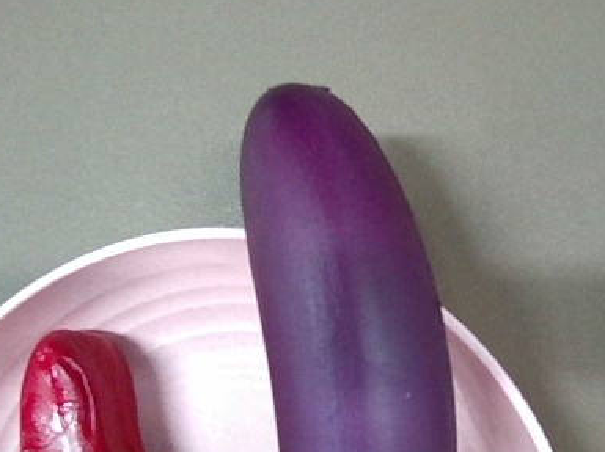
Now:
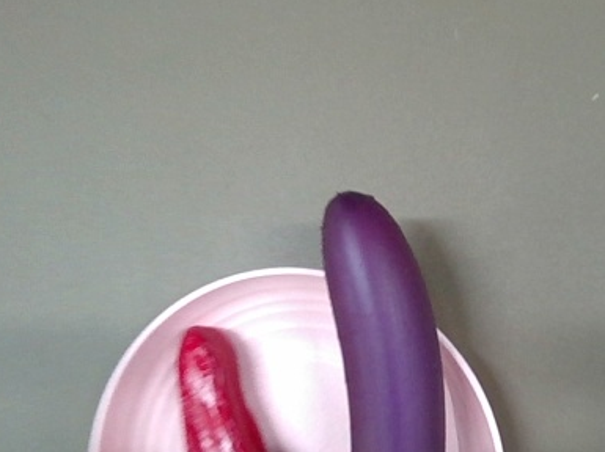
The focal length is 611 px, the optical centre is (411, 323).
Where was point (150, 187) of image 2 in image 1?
[5, 108]
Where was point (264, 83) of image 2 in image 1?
out of view
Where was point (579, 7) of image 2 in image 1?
out of view
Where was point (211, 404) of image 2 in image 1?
out of view
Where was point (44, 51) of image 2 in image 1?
out of view
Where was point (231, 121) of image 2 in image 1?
[130, 2]
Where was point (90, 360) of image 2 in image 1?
out of view
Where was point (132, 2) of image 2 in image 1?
out of view
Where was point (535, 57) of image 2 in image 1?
out of view
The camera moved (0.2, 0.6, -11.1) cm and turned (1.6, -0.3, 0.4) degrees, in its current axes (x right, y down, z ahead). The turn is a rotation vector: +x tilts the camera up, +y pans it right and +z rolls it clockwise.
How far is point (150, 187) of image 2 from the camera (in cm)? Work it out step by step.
In image 1: (5, 108)
Lens distortion: small
With the camera's turn undone = (5, 108) rotated by (-1.6, 0.3, -0.4) degrees = (12, 130)
Disparity in x = 12 - 150 = -138 px
Pixels from centre = 12 - 411 = -399 px
Depth = (focal length * move right - pixels from centre * move ahead) / disparity = (611 * 0.2 - (-399) * (-11.1)) / (-138) = (122.2 - 4428.9) / (-138) = -4306.7 / (-138) = 31.2 cm
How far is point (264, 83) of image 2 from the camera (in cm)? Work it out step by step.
In image 1: out of view, so can't triangulate
Depth ≈ 30.4 cm
